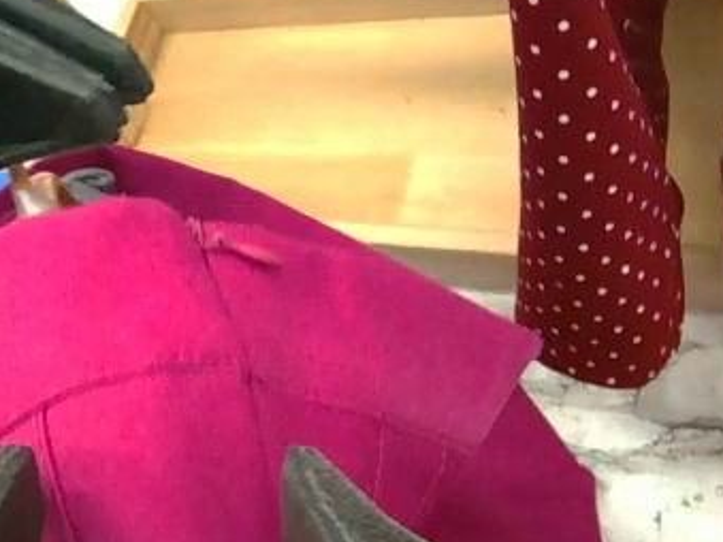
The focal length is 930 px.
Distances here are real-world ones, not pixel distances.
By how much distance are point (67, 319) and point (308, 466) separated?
0.06m

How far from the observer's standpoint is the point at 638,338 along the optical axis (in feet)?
1.36

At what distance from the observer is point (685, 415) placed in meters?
0.57

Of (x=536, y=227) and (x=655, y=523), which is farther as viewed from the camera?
(x=655, y=523)

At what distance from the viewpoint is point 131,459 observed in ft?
0.52

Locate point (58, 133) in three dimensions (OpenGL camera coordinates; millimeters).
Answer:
(-64, 29, -190)

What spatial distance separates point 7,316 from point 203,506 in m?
0.05

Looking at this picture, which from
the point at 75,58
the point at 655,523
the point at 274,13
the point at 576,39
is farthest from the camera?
the point at 274,13

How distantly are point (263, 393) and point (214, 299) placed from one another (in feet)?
0.07

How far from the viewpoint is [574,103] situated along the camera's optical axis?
0.32 m

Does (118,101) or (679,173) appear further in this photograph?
(679,173)

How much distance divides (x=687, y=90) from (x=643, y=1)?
34.3cm

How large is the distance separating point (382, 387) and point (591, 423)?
0.41 meters

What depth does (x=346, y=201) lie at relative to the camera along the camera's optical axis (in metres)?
0.71

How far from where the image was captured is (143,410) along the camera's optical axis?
0.531 feet

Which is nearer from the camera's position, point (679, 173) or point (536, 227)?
point (536, 227)

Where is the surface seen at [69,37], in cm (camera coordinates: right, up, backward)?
(-6.0, 4.8, -18.6)

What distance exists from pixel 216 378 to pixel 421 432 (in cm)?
5.2

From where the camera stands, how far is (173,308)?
170mm

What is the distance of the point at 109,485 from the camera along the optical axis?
0.16m

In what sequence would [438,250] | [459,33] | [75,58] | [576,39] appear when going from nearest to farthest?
[75,58], [576,39], [438,250], [459,33]

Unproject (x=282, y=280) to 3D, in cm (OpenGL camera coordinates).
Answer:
(-1.6, -0.2, -18.9)

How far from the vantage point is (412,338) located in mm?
207
